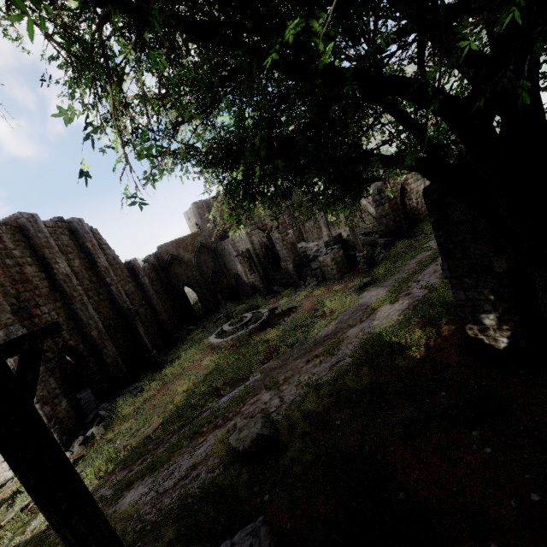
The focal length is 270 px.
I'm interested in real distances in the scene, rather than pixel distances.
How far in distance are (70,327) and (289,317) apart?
1300 centimetres

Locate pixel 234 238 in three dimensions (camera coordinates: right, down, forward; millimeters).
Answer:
(-4259, -3791, 29953)

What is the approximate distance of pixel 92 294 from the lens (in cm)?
1925

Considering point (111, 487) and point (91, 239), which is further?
point (91, 239)

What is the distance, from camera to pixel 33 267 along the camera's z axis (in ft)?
51.0

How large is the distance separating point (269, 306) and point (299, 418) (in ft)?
42.8

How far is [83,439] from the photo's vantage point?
40.5 ft

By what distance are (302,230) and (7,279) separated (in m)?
34.8

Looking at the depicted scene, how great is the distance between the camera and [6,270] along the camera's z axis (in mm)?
13930

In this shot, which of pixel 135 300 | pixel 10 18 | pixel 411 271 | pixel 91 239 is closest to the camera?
pixel 10 18

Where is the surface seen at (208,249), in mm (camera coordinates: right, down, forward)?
(-8405, -3021, 35156)

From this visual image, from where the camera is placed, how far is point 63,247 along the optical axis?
18438 mm

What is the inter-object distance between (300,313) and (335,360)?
20.2 feet

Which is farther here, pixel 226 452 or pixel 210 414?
pixel 210 414

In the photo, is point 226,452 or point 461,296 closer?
point 461,296

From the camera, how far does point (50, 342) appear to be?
14633 millimetres

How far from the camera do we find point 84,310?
1728cm

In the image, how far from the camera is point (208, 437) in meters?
8.91

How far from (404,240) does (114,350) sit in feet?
74.0

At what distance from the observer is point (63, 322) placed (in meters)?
15.9

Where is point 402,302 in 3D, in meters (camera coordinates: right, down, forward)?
(5.45, 1.25, 11.58)

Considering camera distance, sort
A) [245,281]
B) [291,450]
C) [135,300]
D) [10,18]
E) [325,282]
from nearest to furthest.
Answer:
[10,18], [291,450], [325,282], [135,300], [245,281]

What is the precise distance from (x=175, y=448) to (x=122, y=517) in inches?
80.9
